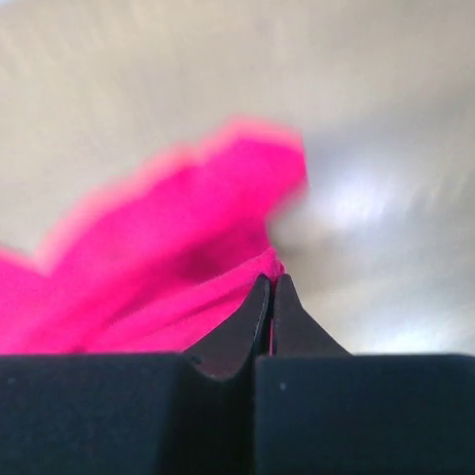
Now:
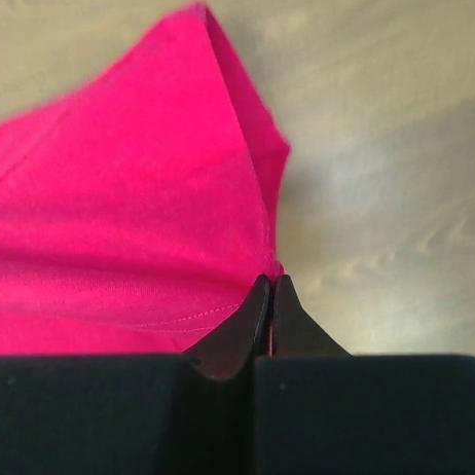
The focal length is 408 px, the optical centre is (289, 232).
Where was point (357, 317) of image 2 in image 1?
[351, 265]
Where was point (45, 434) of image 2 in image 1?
on the gripper
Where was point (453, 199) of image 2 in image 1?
[432, 165]
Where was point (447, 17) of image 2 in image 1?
[424, 17]
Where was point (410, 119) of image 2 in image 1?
[394, 99]
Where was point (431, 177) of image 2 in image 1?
[412, 146]
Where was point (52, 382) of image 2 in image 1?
on the gripper
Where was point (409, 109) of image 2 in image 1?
[393, 91]
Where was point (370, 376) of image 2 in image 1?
on the gripper
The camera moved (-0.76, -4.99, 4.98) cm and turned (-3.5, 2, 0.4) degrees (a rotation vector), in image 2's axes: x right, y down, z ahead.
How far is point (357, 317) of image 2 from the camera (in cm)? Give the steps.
Same point in image 1: (351, 265)
Lens distortion: small
Corrected for the turn = (351, 265) rotated by (3.5, -2, -0.4) degrees = (336, 240)
Disparity in y = 240 - 317 = -77 px
Pixels from centre = 240 - 232 = 8 px
Depth = (focal length · move down - pixels from centre · move ahead) / disparity = (408 · (-4.99) - 8 · 4.98) / (-77) = (-2035.92 - 39.84) / (-77) = -2075.76 / (-77) = 27.0 cm
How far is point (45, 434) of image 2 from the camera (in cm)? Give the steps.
Same point in image 1: it moves with the camera, so can't triangulate
Depth by eye ≈ 3.1 cm
